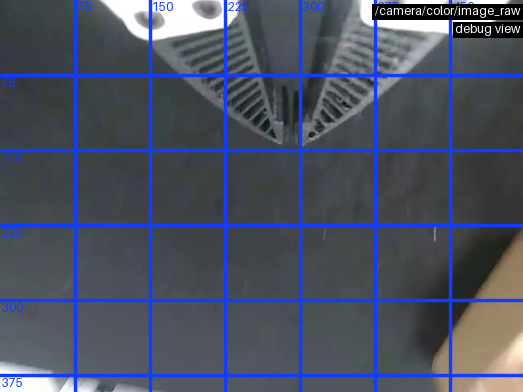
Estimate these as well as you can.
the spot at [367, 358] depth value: 295 millimeters
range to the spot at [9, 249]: 261 millimeters
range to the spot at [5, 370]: 345 millimeters
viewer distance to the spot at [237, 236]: 240 millimeters
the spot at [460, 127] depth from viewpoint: 191 millimeters
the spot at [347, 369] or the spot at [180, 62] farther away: the spot at [347, 369]
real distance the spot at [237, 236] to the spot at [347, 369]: 156 millimeters
